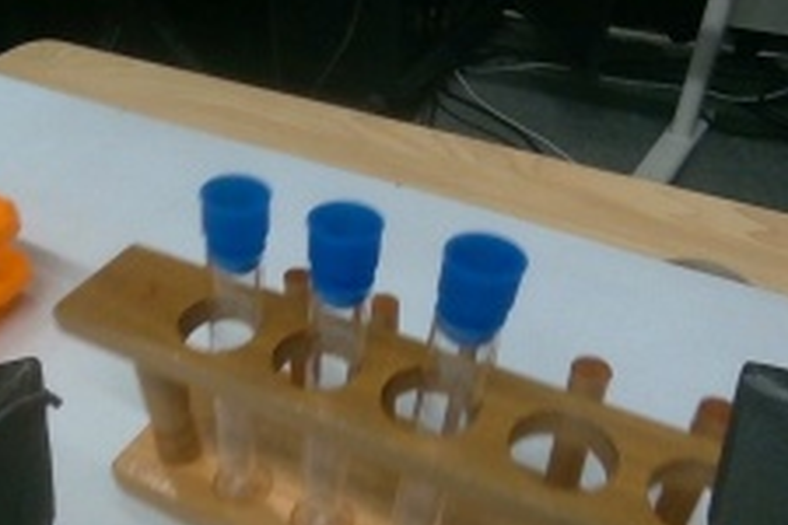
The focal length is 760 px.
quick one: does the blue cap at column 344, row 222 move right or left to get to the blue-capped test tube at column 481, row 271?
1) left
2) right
2) right
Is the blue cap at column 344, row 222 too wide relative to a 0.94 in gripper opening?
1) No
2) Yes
1) No
